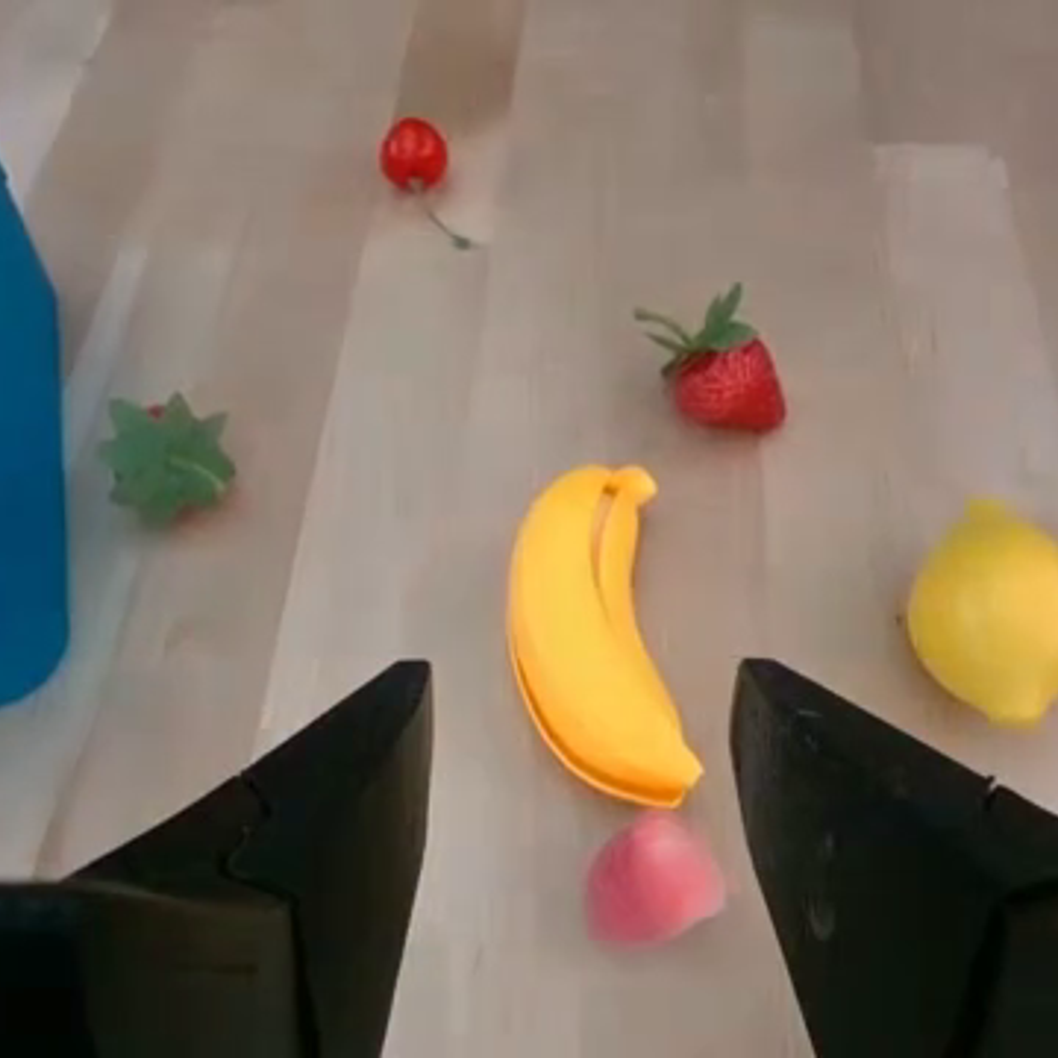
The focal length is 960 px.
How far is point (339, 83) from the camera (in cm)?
39.6
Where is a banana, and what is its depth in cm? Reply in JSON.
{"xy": [601, 706], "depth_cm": 22.9}
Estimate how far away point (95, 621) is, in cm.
27.9
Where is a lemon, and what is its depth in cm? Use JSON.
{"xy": [1000, 612], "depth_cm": 22.6}
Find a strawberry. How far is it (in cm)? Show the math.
Location: (718, 371)
Endpoints: (670, 384), (762, 345)
Size in the image = √((762 - 670)² + (384 - 345)²) = 100 px
Real size ≈ 3.0 cm
Distance from the camera = focal length · real size / size in the image = 960 · 3.0 / 100 = 28.8 cm
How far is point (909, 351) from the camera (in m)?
0.312
